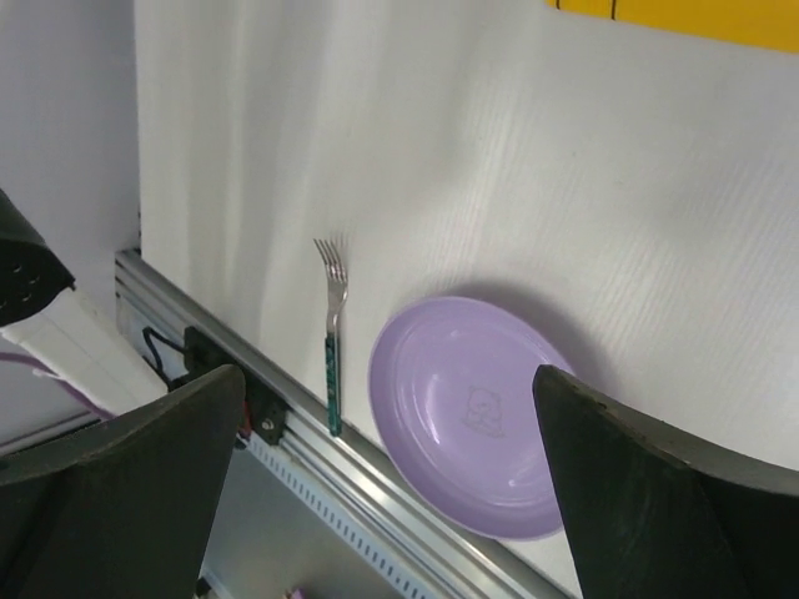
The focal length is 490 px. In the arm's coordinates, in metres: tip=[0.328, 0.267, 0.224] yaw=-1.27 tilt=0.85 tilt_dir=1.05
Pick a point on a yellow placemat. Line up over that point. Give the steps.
Yellow placemat: pixel (767, 24)
Where the gripper would land: (591, 264)
Offset right in the picture ≈ 0.068 m
Offset up in the picture ≈ 0.124 m
Picture right, in the arm's axes = (cos(yaw), sin(yaw)) = (cos(-1.27), sin(-1.27)) = (0.296, -0.955)
Picture up, in the arm's axes = (-sin(yaw), cos(yaw)) = (0.955, 0.296)
Move = offset right × picture right + offset up × picture up = 0.068 × (0.296, -0.955) + 0.124 × (0.955, 0.296) = (0.139, -0.028) m
New position = tip + move = (0.328, 0.267) + (0.139, -0.028) = (0.467, 0.239) m
Length of the move = √(0.139² + (-0.028)²) = 0.142 m
Already lined up (within 0.02 m)? 0.142 ≥ 0.02, so no
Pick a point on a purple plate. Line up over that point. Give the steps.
Purple plate: pixel (456, 361)
Where the gripper would land: (591, 264)
Offset right in the picture ≈ -0.097 m
Offset up in the picture ≈ -0.094 m
Picture right, in the arm's axes = (cos(yaw), sin(yaw)) = (cos(-1.27), sin(-1.27)) = (0.296, -0.955)
Picture up, in the arm's axes = (-sin(yaw), cos(yaw)) = (0.955, 0.296)
Move = offset right × picture right + offset up × picture up = -0.097 × (0.296, -0.955) + (-0.094) × (0.955, 0.296) = (-0.118, 0.065) m
New position = tip + move = (0.328, 0.267) + (-0.118, 0.065) = (0.210, 0.332) m
Length of the move = √((-0.118)² + 0.065²) = 0.135 m
Already lined up (within 0.02 m)? 0.135 ≥ 0.02, so no
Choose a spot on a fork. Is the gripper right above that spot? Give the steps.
Fork: pixel (333, 267)
Where the gripper would land: (591, 264)
Offset right in the picture ≈ -0.229 m
Offset up in the picture ≈ -0.036 m
Picture right, in the arm's axes = (cos(yaw), sin(yaw)) = (cos(-1.27), sin(-1.27)) = (0.296, -0.955)
Picture up, in the arm's axes = (-sin(yaw), cos(yaw)) = (0.955, 0.296)
Move = offset right × picture right + offset up × picture up = -0.229 × (0.296, -0.955) + (-0.036) × (0.955, 0.296) = (-0.102, 0.208) m
New position = tip + move = (0.328, 0.267) + (-0.102, 0.208) = (0.226, 0.475) m
Length of the move = √((-0.102)² + 0.208²) = 0.232 m
Lined up (within 0.02 m)? 0.232 ≥ 0.02, so no
